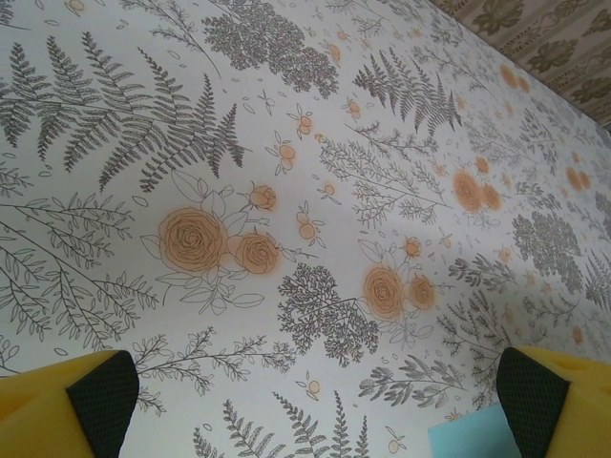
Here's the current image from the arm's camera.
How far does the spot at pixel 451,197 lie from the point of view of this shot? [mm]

369 millimeters.

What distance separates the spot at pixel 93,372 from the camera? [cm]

7.7 centimeters.

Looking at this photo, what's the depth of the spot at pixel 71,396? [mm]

70 millimeters.

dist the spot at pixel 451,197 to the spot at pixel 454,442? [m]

0.215 meters.

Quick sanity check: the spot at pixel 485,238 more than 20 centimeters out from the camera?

Yes.

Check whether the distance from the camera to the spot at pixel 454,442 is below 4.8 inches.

No.

